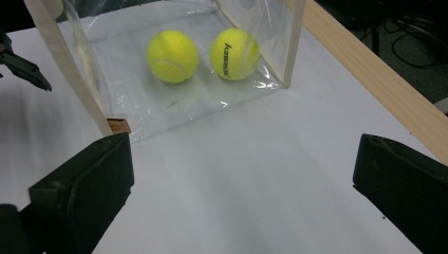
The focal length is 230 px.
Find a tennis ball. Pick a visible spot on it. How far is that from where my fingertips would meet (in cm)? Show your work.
Where the fingertips would meet: at (241, 140), depth ≈ 11.2 cm
Tennis ball: at (171, 50), depth ≈ 27.5 cm
Forward = object depth - fingertip depth = 27.5 - 11.2 = 16.3 cm
Right of the fingertips ≈ -7.1 cm
Down from the fingertips ≈ -9.8 cm
Straight-line distance = √(forward² + right² + down²) = √(16.3² + (-7.1)² + (-9.8)²) = 20.3 cm
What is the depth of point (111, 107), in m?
0.297
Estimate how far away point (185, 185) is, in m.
0.251
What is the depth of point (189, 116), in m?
0.296
